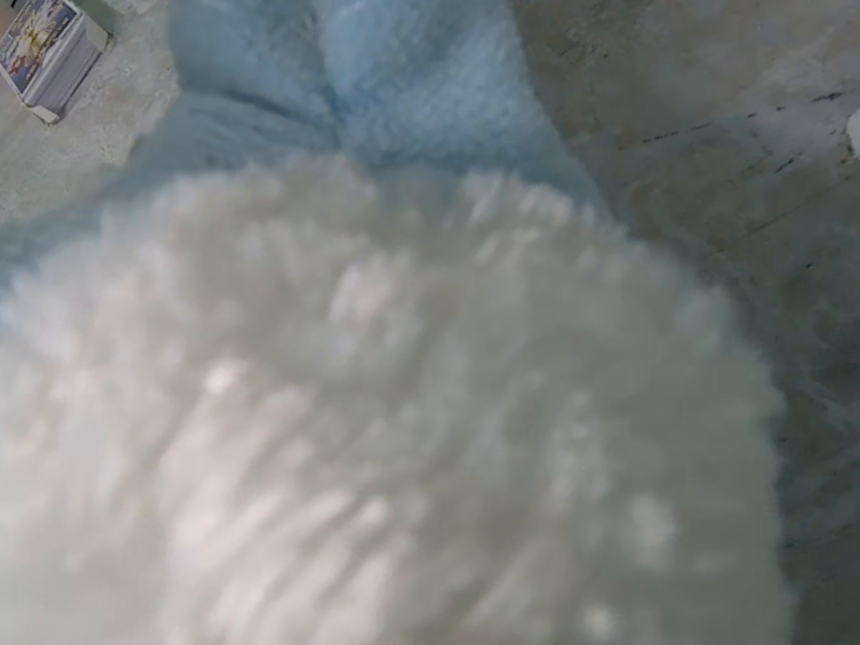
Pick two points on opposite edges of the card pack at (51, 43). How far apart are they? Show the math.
Physical span ≈ 5.8 cm
Edges: (17, 97), (77, 6)
Span in pixels = √((77 - 17)² + (97 - 6)²) = 109 px
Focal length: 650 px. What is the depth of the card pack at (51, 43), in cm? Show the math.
Depth = focal length × physical span / span in pixels = 650 × 5.8 / 109 = 34.6 cm
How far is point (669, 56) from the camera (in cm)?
17.6
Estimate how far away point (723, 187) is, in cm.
15.7
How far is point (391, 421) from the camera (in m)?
0.048
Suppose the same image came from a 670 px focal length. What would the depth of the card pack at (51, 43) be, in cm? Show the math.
Depth = focal length × physical span / span in pixels = 670 × 5.8 / 109 = 35.7 cm
